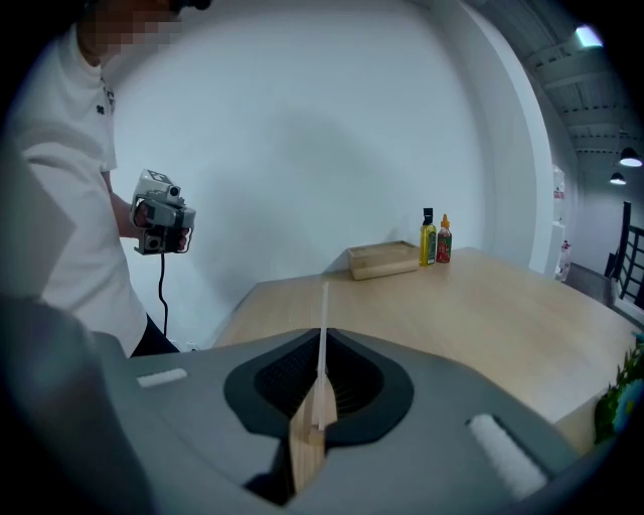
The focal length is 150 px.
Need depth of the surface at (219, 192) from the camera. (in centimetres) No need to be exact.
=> 48 cm
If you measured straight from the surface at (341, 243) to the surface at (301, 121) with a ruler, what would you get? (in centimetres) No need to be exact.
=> 48 cm
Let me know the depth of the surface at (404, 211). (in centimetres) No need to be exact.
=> 55 cm
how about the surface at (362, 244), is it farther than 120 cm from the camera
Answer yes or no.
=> No
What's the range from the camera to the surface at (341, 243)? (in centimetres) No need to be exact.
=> 56 cm
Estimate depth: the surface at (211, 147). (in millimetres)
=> 431 mm
